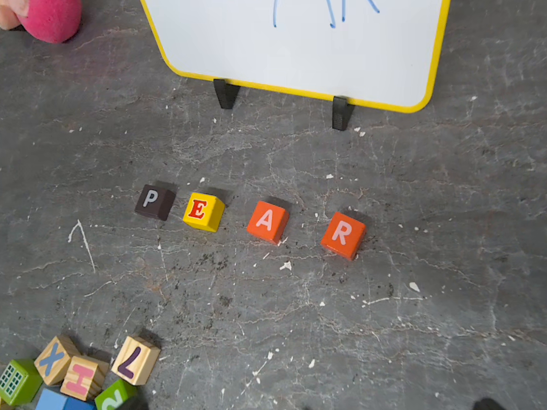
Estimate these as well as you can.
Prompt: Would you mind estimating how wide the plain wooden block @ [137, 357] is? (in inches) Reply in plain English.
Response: About 1.3 inches across.

